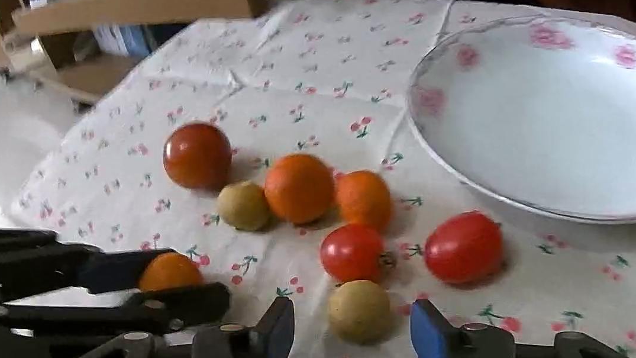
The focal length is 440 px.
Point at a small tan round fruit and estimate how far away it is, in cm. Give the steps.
Location: (359, 310)
Opposite edges: (327, 313), (395, 313)
Size in the image = 395 − 327 = 68 px
Actual size ≈ 2.8 cm
Depth = focal length × actual size ÷ size in the image = 440 × 2.8 ÷ 68 = 18.1 cm
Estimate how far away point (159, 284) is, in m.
0.178
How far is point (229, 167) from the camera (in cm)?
25.7
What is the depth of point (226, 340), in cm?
8.8
